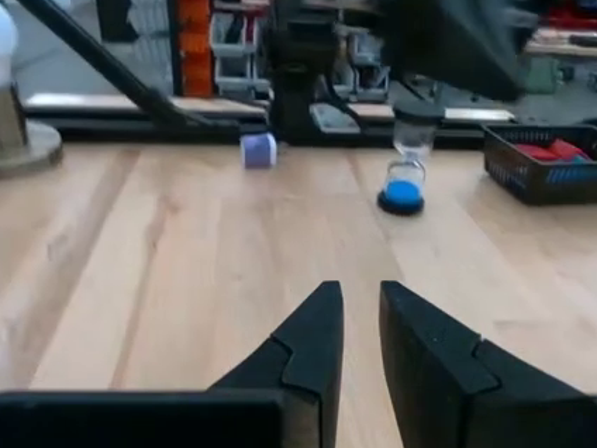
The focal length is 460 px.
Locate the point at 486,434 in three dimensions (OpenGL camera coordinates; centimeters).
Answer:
(2.2, -2.5, -5.3)

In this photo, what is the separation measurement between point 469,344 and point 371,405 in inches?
7.55

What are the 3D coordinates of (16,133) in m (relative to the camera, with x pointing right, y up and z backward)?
(-0.271, 0.087, -0.445)

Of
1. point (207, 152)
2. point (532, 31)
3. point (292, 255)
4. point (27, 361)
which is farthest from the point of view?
point (207, 152)

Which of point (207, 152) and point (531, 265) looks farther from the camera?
point (207, 152)

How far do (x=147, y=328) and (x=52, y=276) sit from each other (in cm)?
9.0

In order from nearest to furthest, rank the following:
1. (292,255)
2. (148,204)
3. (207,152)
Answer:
(292,255)
(148,204)
(207,152)

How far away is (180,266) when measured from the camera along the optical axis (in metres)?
0.34

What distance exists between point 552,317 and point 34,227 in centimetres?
39.9

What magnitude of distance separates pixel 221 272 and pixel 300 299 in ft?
0.21

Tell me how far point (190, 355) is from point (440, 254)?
0.21 meters

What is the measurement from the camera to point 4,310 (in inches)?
11.48

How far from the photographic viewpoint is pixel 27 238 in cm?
35.9

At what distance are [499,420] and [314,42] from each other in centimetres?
49.3

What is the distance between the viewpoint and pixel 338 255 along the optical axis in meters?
0.36

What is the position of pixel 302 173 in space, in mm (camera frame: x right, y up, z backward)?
(4, 54, -492)

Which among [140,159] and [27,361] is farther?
[140,159]

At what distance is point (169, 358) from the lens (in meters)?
0.27

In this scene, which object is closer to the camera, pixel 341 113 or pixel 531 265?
pixel 531 265

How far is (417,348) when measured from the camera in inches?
2.97

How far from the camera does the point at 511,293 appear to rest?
0.33m

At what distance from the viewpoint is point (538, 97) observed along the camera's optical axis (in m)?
3.75

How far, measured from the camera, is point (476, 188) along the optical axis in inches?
19.12
